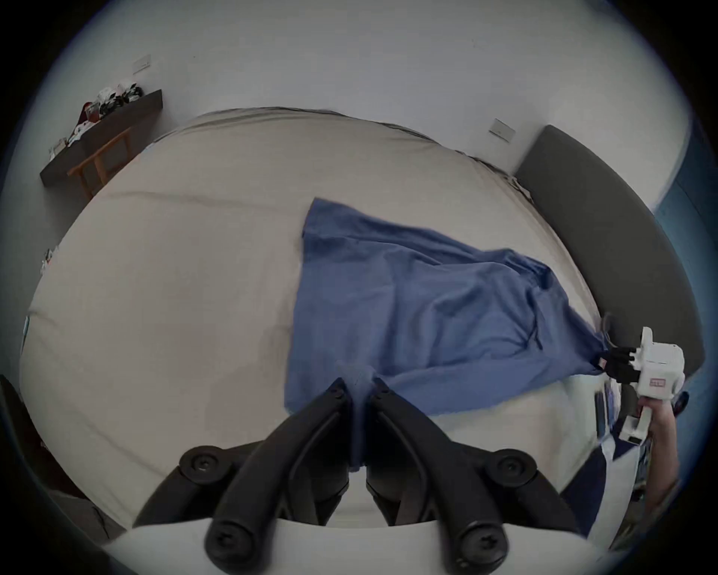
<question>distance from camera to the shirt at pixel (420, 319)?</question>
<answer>27.6 cm.</answer>
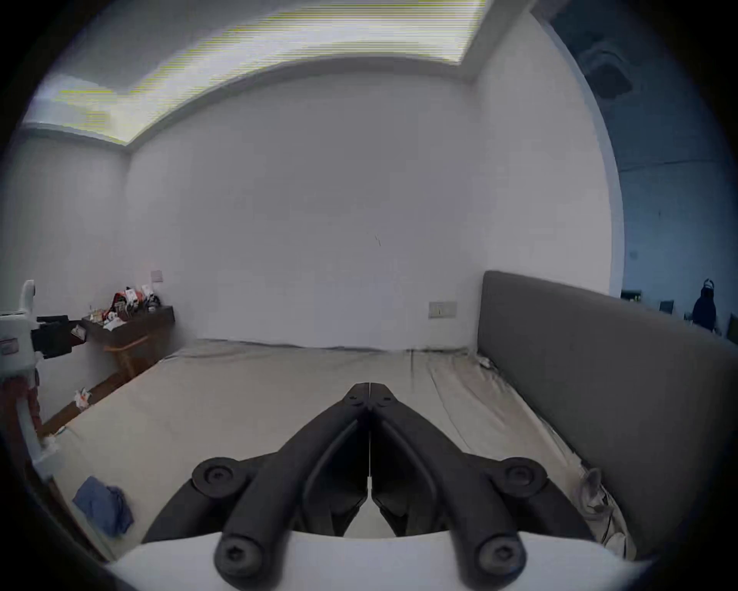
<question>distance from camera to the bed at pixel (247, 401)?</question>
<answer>76.7 cm.</answer>
